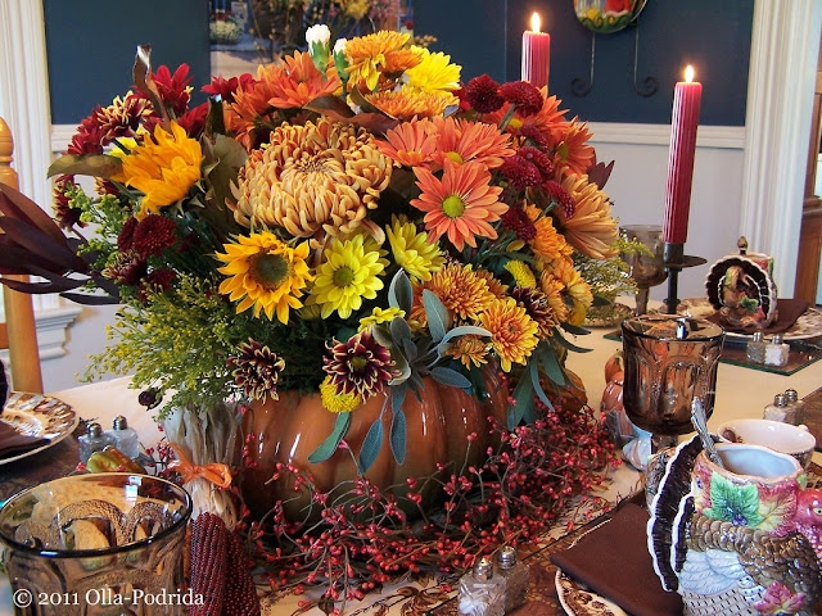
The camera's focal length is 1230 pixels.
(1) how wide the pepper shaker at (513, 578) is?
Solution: Approx. 2.1cm
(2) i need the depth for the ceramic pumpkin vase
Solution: Approx. 111.3cm
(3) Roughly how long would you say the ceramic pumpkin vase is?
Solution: Approx. 24.3cm
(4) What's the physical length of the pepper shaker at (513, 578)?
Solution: Approx. 5.2cm
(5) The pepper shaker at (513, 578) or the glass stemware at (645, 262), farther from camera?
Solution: The glass stemware
